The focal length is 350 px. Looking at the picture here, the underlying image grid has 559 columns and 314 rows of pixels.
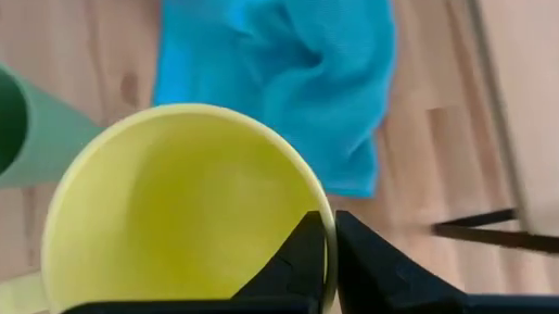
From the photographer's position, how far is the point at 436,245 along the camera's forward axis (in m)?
0.333

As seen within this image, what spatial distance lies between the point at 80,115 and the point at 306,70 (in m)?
0.204

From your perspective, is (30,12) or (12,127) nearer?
(12,127)

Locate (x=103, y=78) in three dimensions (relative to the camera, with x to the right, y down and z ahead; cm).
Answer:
(-17.3, -7.7, 35.7)

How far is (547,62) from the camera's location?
0.202 meters

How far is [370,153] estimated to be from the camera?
0.331 m

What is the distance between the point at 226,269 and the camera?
144 mm

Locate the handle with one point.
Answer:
(18, 294)

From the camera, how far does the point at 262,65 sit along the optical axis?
0.344 meters

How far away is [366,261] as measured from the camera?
0.233 ft

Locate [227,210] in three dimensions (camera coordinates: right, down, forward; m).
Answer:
(-0.021, 0.022, 0.143)

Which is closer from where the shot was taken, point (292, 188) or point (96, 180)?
point (96, 180)

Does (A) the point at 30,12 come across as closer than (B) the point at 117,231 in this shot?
No

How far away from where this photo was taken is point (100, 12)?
36.4 centimetres

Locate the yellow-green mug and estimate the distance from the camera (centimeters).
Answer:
(178,210), 13.9 centimeters

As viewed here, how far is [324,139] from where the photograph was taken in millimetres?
334

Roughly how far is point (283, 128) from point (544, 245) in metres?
0.223

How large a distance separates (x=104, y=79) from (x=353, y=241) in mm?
348

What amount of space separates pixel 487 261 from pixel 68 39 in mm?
470
